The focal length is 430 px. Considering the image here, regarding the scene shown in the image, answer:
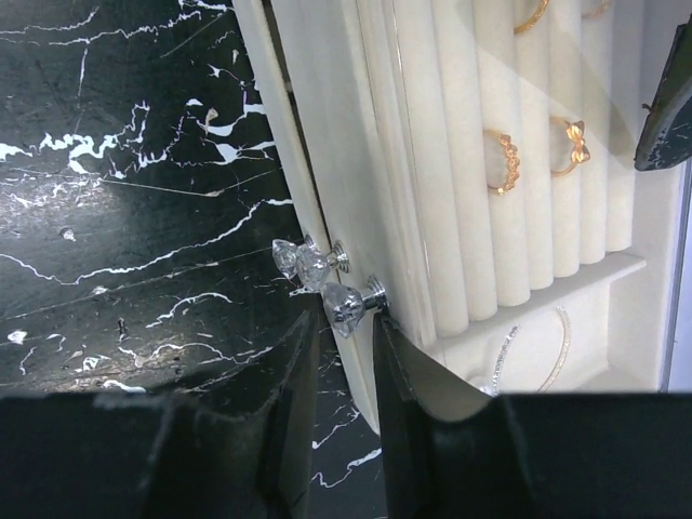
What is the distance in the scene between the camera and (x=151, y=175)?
0.180 metres

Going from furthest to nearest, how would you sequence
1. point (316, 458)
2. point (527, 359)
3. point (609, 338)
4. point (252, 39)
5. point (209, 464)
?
point (316, 458) > point (609, 338) > point (527, 359) > point (252, 39) > point (209, 464)

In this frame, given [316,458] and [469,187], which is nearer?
[469,187]

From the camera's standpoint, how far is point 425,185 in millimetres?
135

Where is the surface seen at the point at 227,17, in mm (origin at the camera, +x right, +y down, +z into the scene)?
(-51, -103, 175)

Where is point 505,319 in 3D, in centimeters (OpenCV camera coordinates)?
(6.1, 2.2, 16.7)

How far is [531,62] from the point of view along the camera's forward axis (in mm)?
138

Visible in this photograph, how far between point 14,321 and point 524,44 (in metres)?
0.222

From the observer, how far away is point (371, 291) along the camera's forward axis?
0.462ft

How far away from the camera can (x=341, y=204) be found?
5.85 inches

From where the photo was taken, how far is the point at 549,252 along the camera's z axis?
169 mm

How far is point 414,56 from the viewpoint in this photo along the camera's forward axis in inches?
4.71

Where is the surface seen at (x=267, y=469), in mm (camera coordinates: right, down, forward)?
(-12, 30, 61)

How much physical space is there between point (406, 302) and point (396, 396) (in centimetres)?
5.0

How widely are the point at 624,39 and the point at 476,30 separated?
0.220 ft

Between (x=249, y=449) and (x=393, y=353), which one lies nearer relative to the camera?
(x=249, y=449)

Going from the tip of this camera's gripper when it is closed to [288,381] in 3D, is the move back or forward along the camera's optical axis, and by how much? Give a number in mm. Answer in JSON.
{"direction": "back", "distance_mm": 63}

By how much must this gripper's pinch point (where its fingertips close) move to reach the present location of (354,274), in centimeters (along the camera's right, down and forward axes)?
(0.3, -1.6, 1.1)

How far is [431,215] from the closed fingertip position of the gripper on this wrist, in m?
0.046

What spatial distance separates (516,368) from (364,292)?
0.101 meters

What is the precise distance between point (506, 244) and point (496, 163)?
32mm

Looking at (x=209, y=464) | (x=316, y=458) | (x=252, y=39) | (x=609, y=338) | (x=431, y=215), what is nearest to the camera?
(x=209, y=464)

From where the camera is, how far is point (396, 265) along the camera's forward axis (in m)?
0.126

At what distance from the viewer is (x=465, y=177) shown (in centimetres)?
14.1

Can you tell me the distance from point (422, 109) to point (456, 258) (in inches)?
2.04

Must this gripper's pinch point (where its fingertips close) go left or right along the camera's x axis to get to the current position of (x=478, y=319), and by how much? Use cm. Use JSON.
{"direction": "right", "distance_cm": 5.2}

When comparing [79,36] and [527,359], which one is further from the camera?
[527,359]
